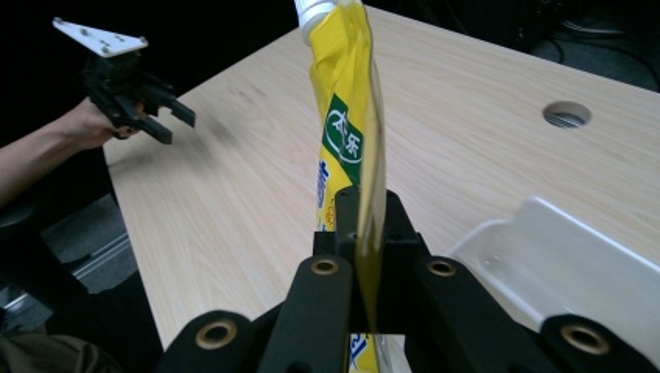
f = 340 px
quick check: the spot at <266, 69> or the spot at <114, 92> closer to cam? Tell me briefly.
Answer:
The spot at <114, 92>, it seems.
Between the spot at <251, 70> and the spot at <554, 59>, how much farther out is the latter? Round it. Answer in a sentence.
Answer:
That's about 79 cm.
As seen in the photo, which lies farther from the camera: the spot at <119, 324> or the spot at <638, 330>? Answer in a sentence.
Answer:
The spot at <119, 324> sits farther back.
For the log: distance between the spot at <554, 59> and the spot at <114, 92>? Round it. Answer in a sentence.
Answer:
That's roughly 168 cm.
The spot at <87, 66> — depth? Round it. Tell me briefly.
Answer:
44 cm, roughly.
